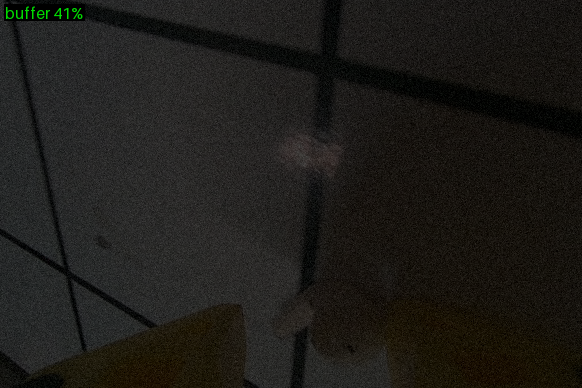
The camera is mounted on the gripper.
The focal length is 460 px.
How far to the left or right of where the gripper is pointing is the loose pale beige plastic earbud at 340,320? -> 0.5 cm to the right.
